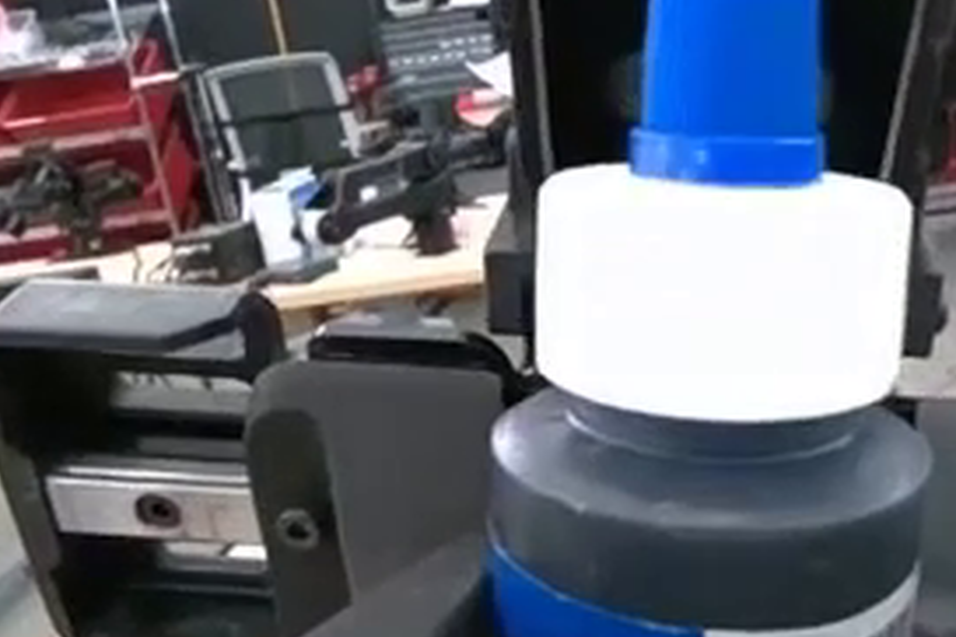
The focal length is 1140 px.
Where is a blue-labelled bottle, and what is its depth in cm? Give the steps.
Location: (709, 470)
Opposite edges: (520, 409), (877, 409)
Apparent span = 877 - 520 = 357 px
True span ~ 2.8 cm
Distance = focal length * true span / apparent span = 1140 * 2.8 / 357 = 8.9 cm
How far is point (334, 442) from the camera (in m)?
0.121
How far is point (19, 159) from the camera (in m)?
4.304
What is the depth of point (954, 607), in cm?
11.1
